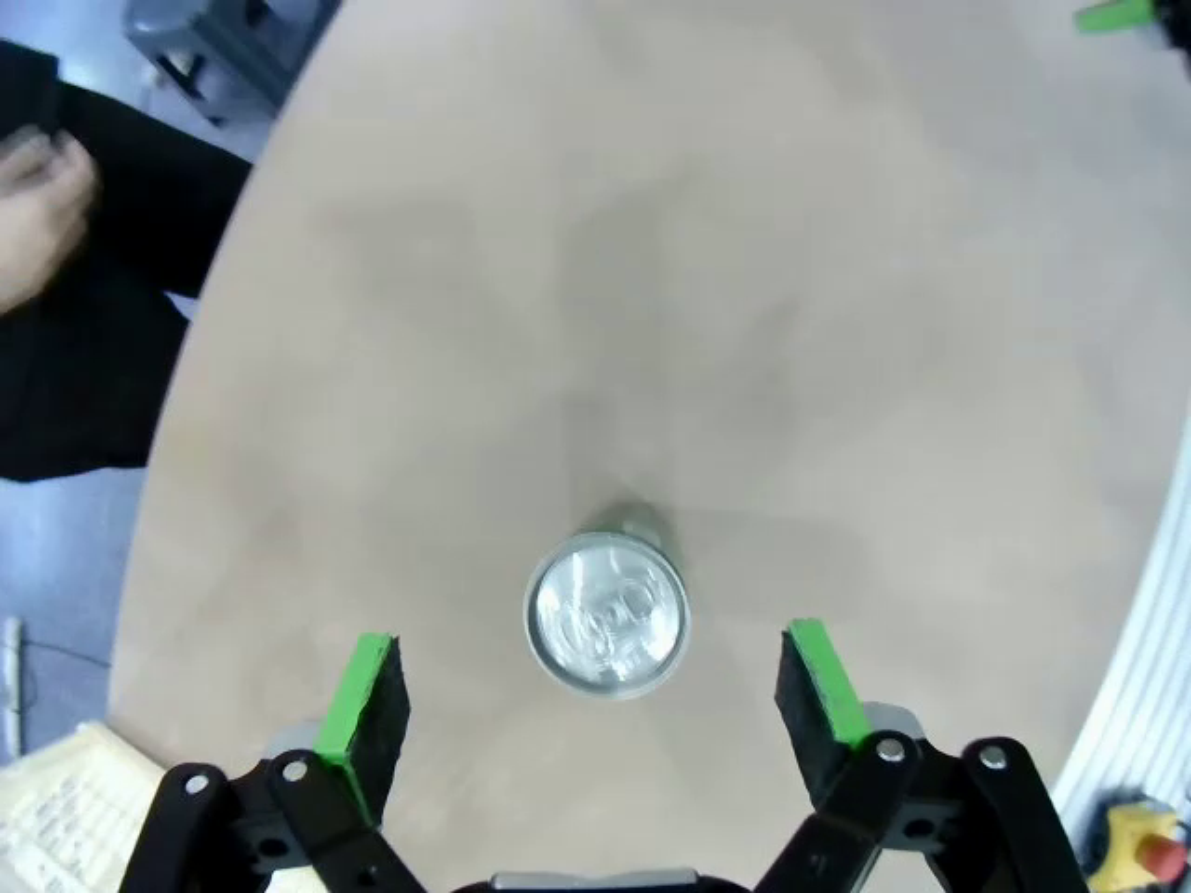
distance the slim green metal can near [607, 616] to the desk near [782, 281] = 20.6 cm
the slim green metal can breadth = 5.2 cm
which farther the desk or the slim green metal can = The desk
